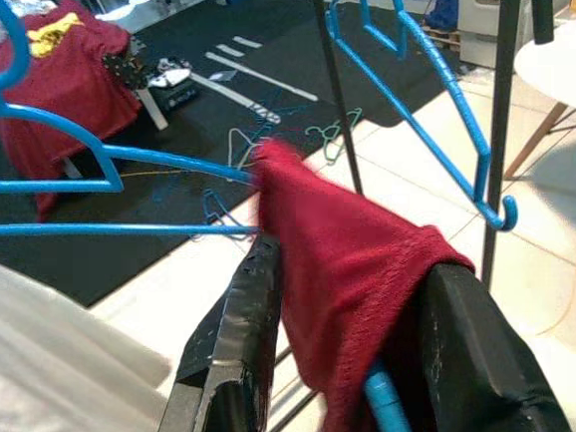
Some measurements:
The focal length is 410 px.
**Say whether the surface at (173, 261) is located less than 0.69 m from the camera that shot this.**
No.

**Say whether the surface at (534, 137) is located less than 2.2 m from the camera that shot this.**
Yes.

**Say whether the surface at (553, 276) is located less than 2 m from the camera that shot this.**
Yes.

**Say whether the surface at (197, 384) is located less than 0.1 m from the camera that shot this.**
Yes.

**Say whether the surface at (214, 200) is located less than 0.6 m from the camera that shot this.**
No.

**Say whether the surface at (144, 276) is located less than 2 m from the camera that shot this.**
Yes.

